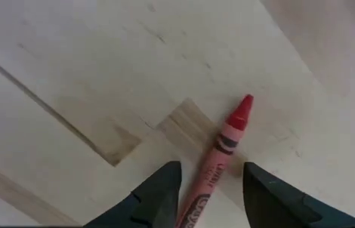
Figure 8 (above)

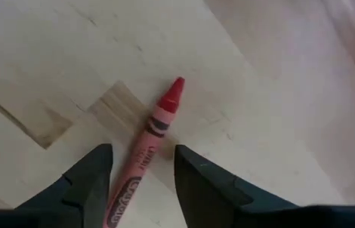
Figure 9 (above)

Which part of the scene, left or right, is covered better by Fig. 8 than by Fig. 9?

Left

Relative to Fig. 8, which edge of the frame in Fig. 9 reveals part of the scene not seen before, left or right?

Right

